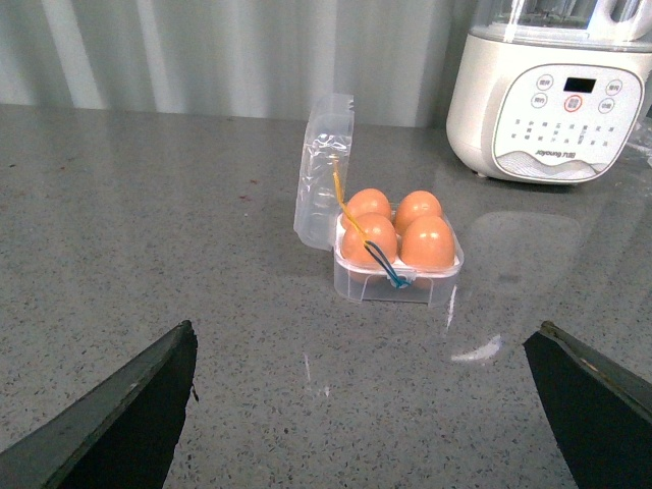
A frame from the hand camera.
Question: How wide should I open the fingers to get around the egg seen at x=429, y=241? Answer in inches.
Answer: 1.5in

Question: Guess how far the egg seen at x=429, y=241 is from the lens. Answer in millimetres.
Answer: 301mm

